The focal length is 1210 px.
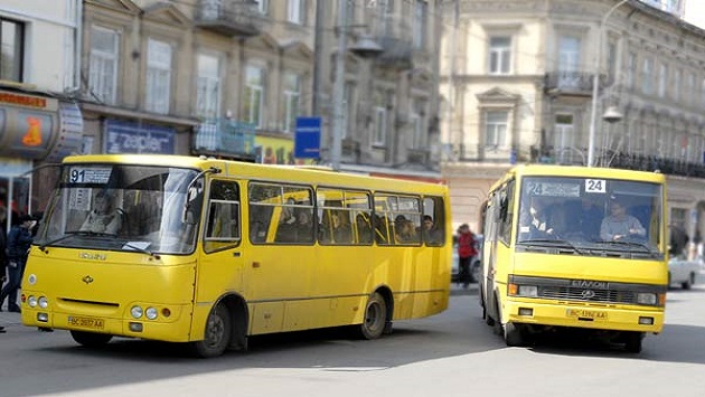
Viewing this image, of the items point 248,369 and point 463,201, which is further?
point 463,201

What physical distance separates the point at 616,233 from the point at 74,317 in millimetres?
7534

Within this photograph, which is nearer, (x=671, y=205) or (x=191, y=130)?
(x=191, y=130)

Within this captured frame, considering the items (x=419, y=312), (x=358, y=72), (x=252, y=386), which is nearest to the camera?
(x=252, y=386)

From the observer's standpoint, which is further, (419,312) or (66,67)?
(66,67)

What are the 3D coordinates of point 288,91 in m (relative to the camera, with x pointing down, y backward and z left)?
(-3.16, -35.44, 1.89)

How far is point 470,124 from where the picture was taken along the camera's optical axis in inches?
2159

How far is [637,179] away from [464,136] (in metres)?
37.8

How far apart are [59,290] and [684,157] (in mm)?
41947

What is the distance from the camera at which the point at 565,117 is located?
180 ft

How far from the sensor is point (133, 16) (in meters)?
29.1

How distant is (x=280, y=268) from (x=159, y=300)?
7.93ft

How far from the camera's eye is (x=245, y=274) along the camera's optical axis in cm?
1450

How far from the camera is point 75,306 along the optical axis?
13562 mm

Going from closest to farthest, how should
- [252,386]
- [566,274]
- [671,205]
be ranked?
1. [252,386]
2. [566,274]
3. [671,205]

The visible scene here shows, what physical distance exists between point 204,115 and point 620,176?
55.0 ft

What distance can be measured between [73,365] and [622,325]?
740 centimetres

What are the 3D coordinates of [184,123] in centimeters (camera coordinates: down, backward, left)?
(-192, -3078, 430)

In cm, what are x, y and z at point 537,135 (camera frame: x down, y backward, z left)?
(-281, -5397, -829)

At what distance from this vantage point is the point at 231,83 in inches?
1296

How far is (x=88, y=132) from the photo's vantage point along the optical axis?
2811 centimetres

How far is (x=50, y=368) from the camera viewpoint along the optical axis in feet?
41.5

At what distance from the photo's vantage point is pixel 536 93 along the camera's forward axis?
177 ft
